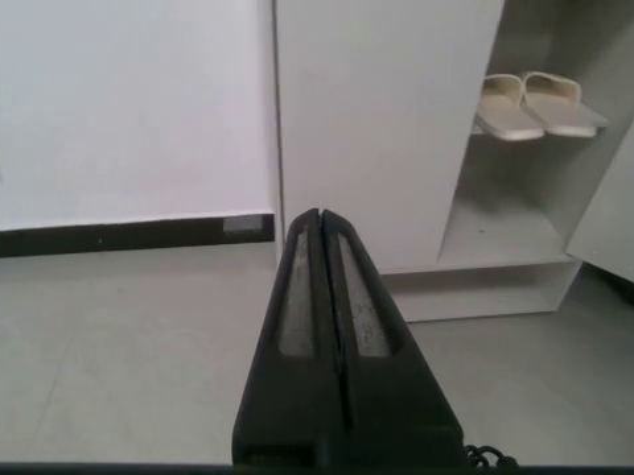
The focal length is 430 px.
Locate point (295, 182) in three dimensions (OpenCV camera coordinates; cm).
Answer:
(-2.6, -6.1, 48.4)

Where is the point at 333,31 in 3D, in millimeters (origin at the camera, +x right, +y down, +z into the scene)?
(13, -185, 392)

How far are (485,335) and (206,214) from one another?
49.9cm

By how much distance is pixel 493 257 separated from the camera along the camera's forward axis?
62.5 centimetres

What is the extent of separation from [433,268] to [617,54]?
1.075 feet

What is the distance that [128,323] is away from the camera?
0.663m

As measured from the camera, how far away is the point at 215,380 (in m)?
0.595

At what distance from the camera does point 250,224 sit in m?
0.789

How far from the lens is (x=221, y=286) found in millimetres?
729

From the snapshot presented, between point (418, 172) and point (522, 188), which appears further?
point (522, 188)

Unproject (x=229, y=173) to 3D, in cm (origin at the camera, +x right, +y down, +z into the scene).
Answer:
(-15.1, -10.8, 72.6)

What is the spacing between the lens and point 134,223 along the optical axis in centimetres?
75.1

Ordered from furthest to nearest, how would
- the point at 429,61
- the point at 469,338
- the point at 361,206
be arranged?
the point at 469,338 > the point at 361,206 > the point at 429,61

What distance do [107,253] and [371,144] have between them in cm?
55.7

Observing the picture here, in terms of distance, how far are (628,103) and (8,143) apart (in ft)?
2.752

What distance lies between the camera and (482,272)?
0.746 m

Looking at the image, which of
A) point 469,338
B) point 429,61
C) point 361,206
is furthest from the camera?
point 469,338

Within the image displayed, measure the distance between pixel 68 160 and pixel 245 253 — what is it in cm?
33.2

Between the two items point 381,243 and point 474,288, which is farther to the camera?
point 474,288

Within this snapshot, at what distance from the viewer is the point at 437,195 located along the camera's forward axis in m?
0.529

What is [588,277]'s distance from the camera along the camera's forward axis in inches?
30.41

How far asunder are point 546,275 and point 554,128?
0.282m
